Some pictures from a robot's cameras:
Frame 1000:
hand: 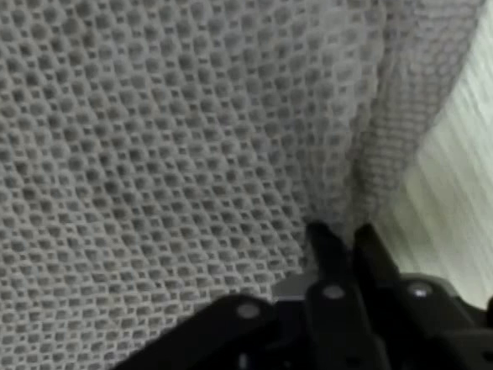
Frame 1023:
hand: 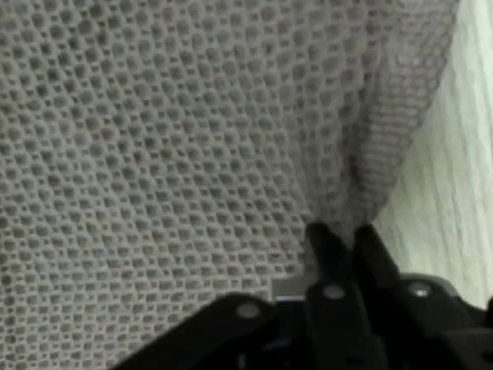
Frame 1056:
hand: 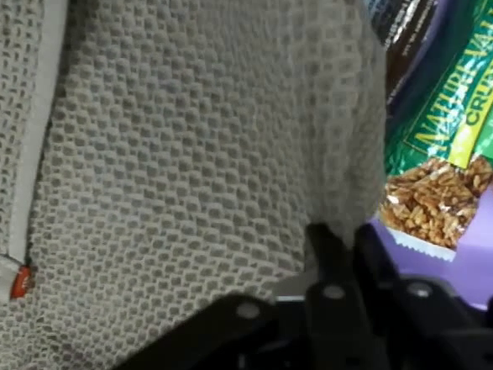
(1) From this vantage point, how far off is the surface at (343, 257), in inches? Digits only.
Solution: 5.5
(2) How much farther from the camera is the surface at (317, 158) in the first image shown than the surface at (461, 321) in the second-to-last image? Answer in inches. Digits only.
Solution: 1.8
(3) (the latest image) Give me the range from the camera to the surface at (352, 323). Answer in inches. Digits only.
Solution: 4.3
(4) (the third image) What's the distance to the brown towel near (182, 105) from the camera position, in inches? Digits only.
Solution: 7.7
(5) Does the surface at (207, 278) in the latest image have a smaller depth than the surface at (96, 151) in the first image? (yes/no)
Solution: No
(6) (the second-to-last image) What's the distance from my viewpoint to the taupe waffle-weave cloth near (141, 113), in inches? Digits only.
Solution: 6.8
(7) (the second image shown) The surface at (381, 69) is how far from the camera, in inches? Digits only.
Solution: 6.4
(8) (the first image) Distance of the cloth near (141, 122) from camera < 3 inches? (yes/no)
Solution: No
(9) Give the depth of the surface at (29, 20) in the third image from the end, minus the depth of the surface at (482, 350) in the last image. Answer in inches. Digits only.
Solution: 2.1
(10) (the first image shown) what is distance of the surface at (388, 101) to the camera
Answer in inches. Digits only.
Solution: 6.2
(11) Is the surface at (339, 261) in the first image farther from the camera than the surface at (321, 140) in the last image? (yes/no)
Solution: No
